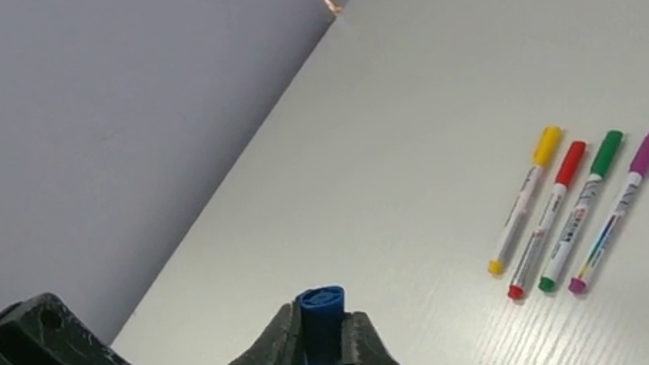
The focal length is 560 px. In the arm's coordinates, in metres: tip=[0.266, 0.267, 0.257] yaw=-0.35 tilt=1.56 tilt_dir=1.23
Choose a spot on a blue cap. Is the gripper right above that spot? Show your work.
Blue cap: at (321, 307)
Where the gripper would land: (338, 317)
Gap right in the image ~ 0.001 m
Gap up in the image ~ -0.002 m
Image right, in the arm's axes = (cos(yaw), sin(yaw)) = (cos(-0.35), sin(-0.35)) = (0.939, -0.343)
Image up, in the arm's axes = (-sin(yaw), cos(yaw)) = (0.343, 0.939)
Move = gap right * image right + gap up * image up = 0.001 * (0.939, -0.343) + (-0.002) * (0.343, 0.939) = (0.000, -0.002) m
Target = tip + move = (0.266, 0.267) + (0.000, -0.002) = (0.266, 0.265) m
Distance to move = sqrt(0.000**2 + (-0.002)**2) = 0.002 m
Lined up (within 0.02 m)? 0.002 < 0.02, so yes
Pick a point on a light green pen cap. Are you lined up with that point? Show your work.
Light green pen cap: at (611, 144)
Where the gripper would land: (338, 317)
Gap right in the image ~ 0.078 m
Gap up in the image ~ 0.253 m
Image right, in the arm's axes = (cos(yaw), sin(yaw)) = (cos(-0.35), sin(-0.35)) = (0.939, -0.343)
Image up, in the arm's axes = (-sin(yaw), cos(yaw)) = (0.343, 0.939)
Move = gap right * image right + gap up * image up = 0.078 * (0.939, -0.343) + 0.253 * (0.343, 0.939) = (0.160, 0.211) m
Target = tip + move = (0.266, 0.267) + (0.160, 0.211) = (0.426, 0.478) m
Distance to move = sqrt(0.160**2 + 0.211**2) = 0.265 m
Lined up (within 0.02 m)? 0.265 >= 0.02, so no
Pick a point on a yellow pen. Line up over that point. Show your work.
Yellow pen: at (549, 140)
Where the gripper would land: (338, 317)
Gap right in the image ~ 0.037 m
Gap up in the image ~ 0.284 m
Image right, in the arm's axes = (cos(yaw), sin(yaw)) = (cos(-0.35), sin(-0.35)) = (0.939, -0.343)
Image up, in the arm's axes = (-sin(yaw), cos(yaw)) = (0.343, 0.939)
Move = gap right * image right + gap up * image up = 0.037 * (0.939, -0.343) + 0.284 * (0.343, 0.939) = (0.132, 0.254) m
Target = tip + move = (0.266, 0.267) + (0.132, 0.254) = (0.398, 0.521) m
Distance to move = sqrt(0.132**2 + 0.254**2) = 0.286 m
Lined up to begin with (within 0.02 m)? 0.286 >= 0.02, so no
